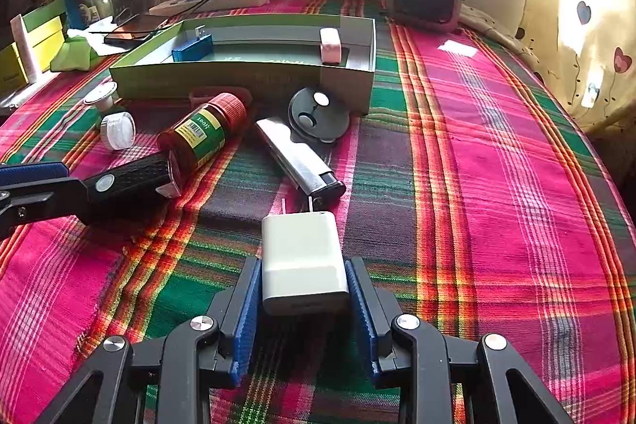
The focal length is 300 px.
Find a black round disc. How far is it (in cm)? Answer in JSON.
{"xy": [317, 114], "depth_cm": 18.6}
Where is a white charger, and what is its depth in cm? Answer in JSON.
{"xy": [303, 259], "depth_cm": 11.2}
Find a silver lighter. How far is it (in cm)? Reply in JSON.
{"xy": [298, 160], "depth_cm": 16.6}
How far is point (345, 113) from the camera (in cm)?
19.6
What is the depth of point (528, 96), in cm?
25.4
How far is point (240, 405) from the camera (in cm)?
9.0
